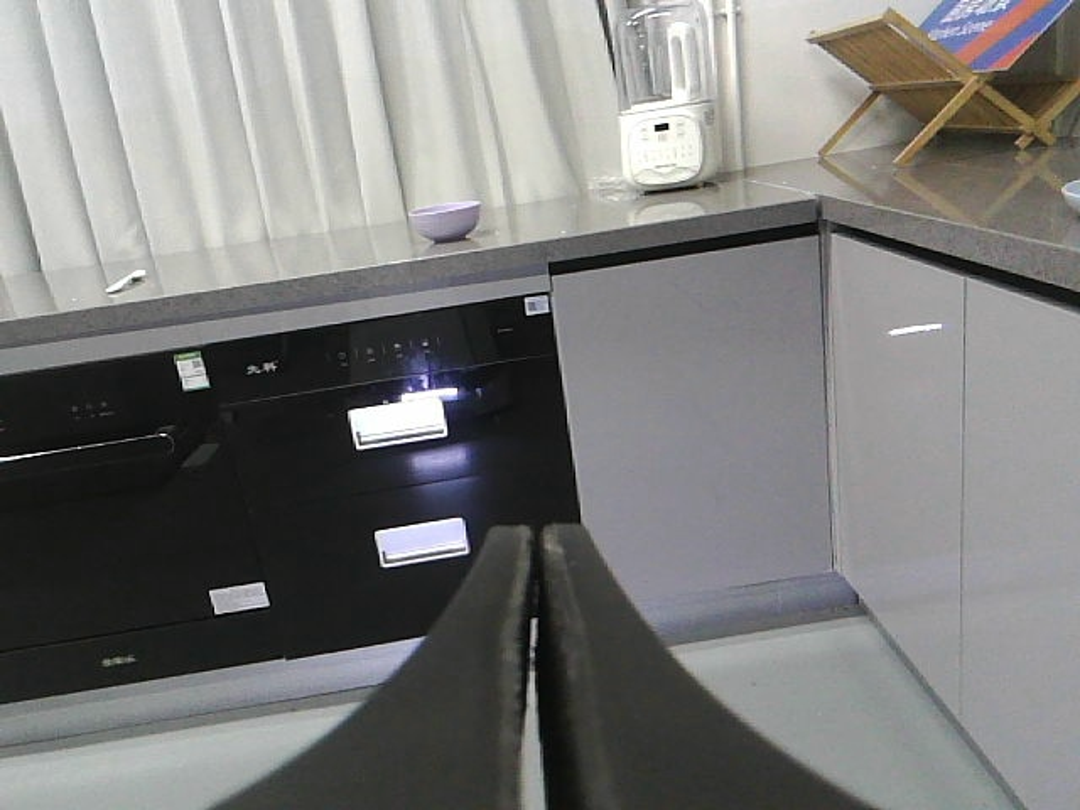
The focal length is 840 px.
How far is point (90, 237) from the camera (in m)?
1.95
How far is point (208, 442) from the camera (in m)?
1.44
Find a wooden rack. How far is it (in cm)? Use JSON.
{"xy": [920, 76], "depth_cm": 158.8}
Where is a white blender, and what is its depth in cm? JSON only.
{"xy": [670, 102], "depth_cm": 168.9}
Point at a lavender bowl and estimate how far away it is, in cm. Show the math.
Location: (448, 221)
Edges: (413, 226), (479, 219)
Size in pixels = sqrt((479 - 413)**2 + (226 - 219)**2) = 66 px
True size ~ 11.5 cm
Distance from the camera = focal length * true size / size in pixels = 840 * 11.5 / 66 = 146.4 cm
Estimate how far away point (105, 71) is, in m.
1.83
